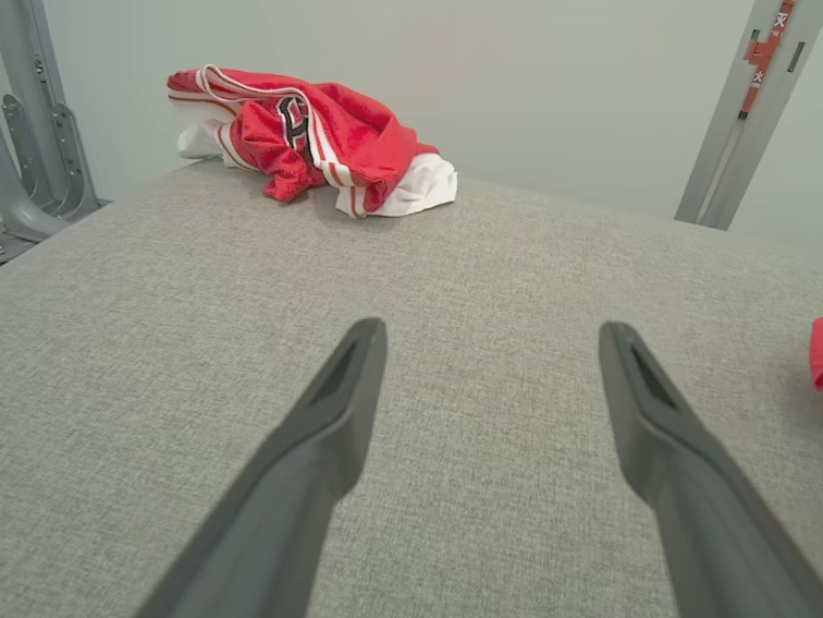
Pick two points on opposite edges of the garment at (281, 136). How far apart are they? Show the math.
Actual size ≈ 23.8 cm
Endpoints: (178, 114), (456, 174)
Size in pixels = √((456 - 178)² + (174 - 114)²) = 284 px
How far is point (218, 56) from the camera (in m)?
0.750
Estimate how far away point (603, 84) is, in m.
0.689
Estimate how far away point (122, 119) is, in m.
0.825
